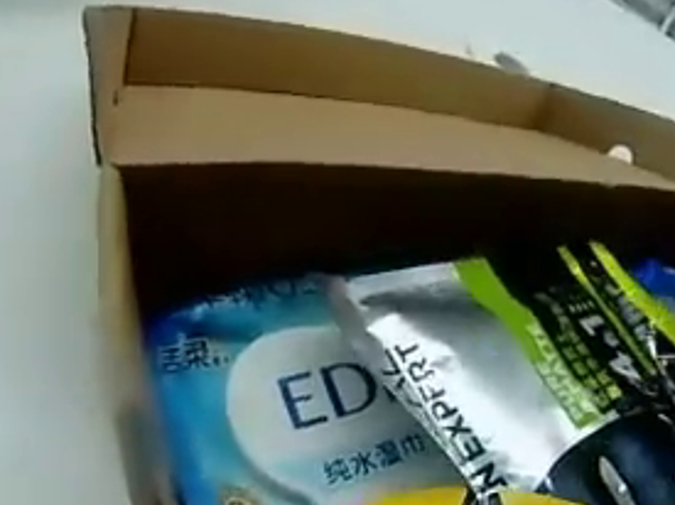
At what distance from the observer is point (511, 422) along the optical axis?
0.13 meters

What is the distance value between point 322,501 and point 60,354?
0.366 ft

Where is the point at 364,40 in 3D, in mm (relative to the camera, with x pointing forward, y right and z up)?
(282, 11, 122)

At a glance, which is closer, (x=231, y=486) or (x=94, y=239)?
(x=231, y=486)

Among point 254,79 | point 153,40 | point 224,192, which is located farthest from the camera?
point 254,79

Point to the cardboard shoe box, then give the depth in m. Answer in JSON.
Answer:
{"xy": [413, 163], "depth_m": 0.160}

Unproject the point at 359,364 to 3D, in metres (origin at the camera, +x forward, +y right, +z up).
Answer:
(0.165, 0.006, -0.036)

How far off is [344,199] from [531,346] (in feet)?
0.24

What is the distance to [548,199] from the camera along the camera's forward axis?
0.615ft

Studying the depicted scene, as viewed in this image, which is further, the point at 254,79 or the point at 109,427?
the point at 254,79

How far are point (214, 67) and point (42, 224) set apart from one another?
0.12 metres

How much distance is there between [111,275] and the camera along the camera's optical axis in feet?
0.34

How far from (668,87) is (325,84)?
0.66 metres

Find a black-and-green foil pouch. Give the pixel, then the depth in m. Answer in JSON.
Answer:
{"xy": [573, 371], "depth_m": 0.145}

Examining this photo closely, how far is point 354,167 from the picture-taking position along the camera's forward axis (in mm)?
148

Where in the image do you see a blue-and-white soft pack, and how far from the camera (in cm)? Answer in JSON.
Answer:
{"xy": [278, 420], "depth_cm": 15.0}

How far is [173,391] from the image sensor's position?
0.15 metres

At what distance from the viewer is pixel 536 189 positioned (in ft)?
0.59

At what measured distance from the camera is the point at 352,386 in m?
0.16

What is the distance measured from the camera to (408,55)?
0.970 ft
